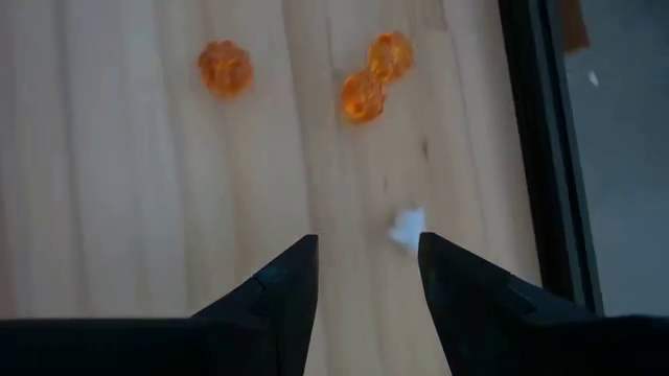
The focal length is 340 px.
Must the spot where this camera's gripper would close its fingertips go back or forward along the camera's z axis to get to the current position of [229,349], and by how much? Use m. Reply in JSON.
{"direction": "back", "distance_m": 0.068}

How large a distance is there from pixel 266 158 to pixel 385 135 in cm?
6.1

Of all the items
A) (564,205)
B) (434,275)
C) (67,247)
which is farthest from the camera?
(564,205)

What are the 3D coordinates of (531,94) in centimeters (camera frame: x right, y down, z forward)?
(11.1, -5.5, 19.1)

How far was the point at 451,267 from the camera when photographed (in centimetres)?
8.3

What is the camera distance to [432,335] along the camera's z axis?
0.561 ft

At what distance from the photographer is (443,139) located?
18.3 cm

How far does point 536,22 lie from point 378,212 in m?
0.141

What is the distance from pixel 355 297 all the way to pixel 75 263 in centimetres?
11.8

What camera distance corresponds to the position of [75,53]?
138 mm

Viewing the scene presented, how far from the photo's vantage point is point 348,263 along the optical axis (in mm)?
162

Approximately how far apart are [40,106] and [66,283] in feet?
0.232

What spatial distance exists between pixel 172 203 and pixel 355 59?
0.365ft

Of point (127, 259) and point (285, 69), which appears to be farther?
point (285, 69)

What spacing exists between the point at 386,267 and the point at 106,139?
0.136 m

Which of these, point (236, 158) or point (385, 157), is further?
point (385, 157)

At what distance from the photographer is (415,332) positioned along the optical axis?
6.63 inches

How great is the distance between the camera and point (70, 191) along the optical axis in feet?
0.436

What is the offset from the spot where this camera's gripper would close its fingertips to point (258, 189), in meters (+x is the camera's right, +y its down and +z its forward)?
(-0.046, -0.019, 0.044)

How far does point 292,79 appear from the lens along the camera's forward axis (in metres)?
0.162

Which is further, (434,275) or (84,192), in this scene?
(84,192)

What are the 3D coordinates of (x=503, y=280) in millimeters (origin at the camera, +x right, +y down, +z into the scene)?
(37, 20, 74)

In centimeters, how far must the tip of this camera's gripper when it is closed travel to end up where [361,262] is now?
5.7

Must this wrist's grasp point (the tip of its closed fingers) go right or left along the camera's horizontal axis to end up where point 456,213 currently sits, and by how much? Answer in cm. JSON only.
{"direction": "right", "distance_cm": 5.3}

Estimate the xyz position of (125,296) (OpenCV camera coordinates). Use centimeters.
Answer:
(-8.5, 4.2, 13.5)

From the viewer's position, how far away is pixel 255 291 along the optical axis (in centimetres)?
6.7

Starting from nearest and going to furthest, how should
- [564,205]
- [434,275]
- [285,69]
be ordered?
[434,275], [285,69], [564,205]
